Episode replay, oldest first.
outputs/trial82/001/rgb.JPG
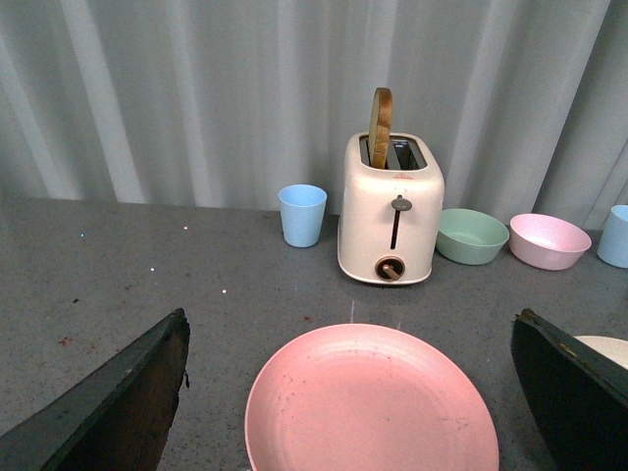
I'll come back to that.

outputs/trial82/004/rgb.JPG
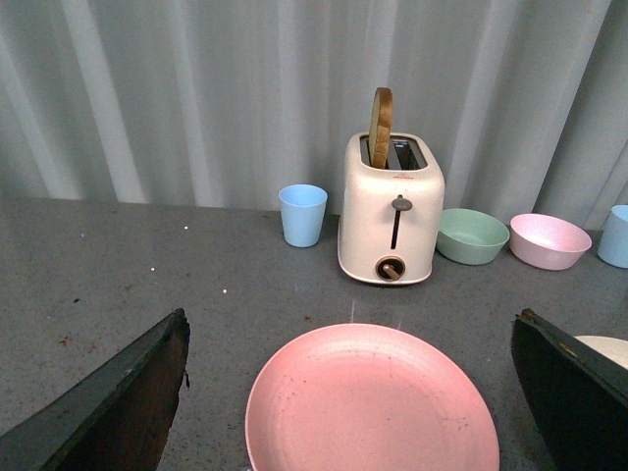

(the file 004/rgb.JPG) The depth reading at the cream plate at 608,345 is 44.4 centimetres.
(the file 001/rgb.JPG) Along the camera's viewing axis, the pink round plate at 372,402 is 39.7 centimetres out.
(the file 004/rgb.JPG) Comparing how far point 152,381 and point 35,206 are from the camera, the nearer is point 152,381.
